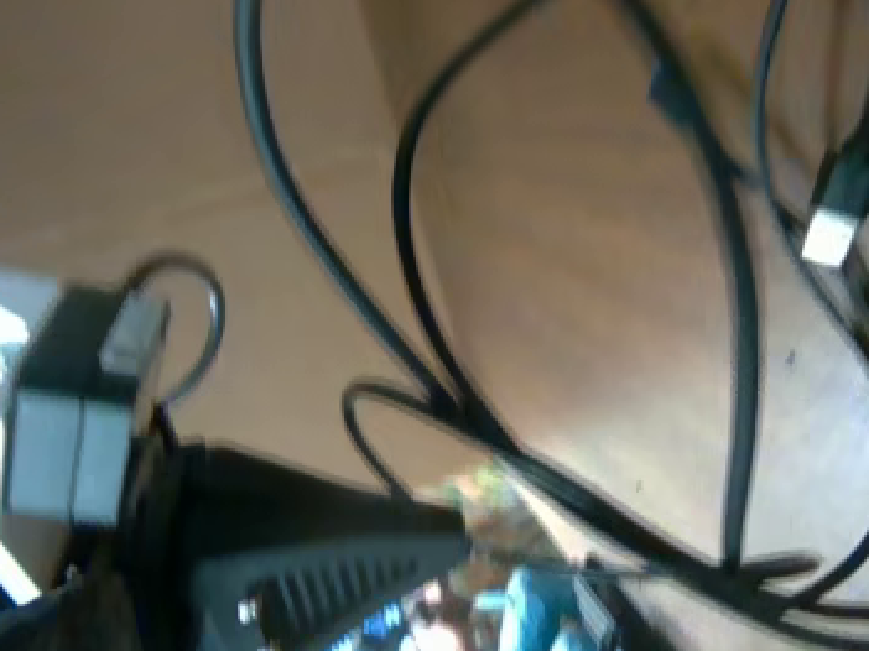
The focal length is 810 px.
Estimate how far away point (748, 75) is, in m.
0.25
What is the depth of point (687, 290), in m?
0.34
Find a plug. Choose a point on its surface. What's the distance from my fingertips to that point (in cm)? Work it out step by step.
Where the fingertips would meet: pixel (523, 619), depth ≈ 9.5 cm
Plug: pixel (847, 169), depth ≈ 21.2 cm
Ahead = object depth − fingertip depth = 21.2 − 9.5 = 11.7 cm
Right of the fingertips ≈ 8.6 cm
Down from the fingertips ≈ -7.6 cm
Total distance = √(ahead² + right² + down²) = √(11.7² + 8.6² + (-7.6)²) = 16.4 cm
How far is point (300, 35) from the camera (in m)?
0.81
